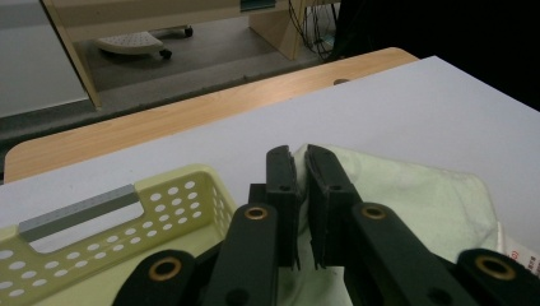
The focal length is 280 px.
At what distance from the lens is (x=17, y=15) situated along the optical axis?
95.3cm

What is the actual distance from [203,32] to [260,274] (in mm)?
2146

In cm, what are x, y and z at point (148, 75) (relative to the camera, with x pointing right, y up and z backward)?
(-68.3, 43.3, -154.2)

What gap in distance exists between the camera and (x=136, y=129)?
41.7 cm

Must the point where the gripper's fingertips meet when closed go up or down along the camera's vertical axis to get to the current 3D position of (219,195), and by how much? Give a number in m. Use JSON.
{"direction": "down", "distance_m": 0.029}

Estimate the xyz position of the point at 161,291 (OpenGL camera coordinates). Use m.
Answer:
(-0.020, -0.026, -0.051)

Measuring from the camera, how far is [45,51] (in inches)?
41.73

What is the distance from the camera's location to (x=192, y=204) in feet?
0.907

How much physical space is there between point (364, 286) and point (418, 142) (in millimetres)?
410

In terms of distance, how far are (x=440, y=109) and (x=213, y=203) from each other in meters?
0.433

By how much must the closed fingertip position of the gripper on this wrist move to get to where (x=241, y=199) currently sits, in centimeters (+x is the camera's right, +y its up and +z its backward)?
(-4.4, -4.7, -21.0)

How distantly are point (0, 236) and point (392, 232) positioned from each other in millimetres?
253

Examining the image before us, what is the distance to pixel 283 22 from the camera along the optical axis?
5.686 ft

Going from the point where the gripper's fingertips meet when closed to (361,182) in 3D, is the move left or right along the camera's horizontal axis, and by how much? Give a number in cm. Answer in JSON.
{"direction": "right", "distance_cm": 2.9}

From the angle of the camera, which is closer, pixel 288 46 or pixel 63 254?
pixel 63 254

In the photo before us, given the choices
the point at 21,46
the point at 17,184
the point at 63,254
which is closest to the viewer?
the point at 63,254

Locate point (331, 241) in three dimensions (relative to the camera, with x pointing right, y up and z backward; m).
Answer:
(0.018, -0.025, -0.079)

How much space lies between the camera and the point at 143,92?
143.4cm

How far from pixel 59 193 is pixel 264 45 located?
1.786 meters

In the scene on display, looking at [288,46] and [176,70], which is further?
[288,46]

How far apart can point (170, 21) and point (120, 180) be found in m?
1.182

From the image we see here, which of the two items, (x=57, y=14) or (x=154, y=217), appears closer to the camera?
(x=154, y=217)

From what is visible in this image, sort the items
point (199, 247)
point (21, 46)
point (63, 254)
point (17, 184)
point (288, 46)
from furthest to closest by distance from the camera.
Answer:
point (288, 46)
point (21, 46)
point (17, 184)
point (199, 247)
point (63, 254)

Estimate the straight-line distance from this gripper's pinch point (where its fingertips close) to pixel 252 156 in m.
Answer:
0.261

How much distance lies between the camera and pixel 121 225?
239 millimetres

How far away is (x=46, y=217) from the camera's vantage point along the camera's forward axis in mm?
202

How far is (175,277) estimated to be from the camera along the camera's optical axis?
55 mm
